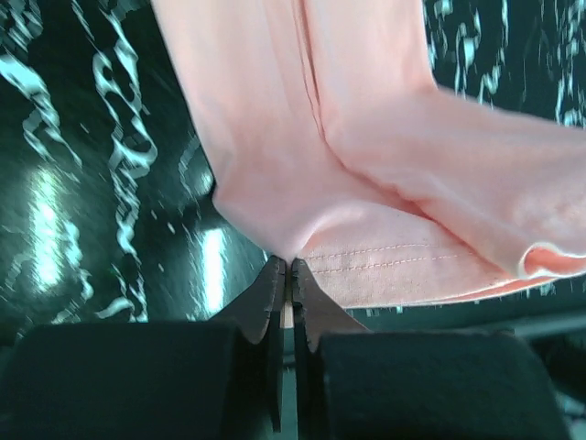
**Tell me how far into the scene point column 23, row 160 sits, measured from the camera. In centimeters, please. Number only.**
21.9

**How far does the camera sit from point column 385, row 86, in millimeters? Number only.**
293

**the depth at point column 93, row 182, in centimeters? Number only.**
23.6

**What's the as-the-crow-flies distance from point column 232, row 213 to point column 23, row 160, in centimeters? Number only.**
13.2

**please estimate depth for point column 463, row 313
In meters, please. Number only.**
0.388

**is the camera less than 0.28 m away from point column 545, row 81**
no

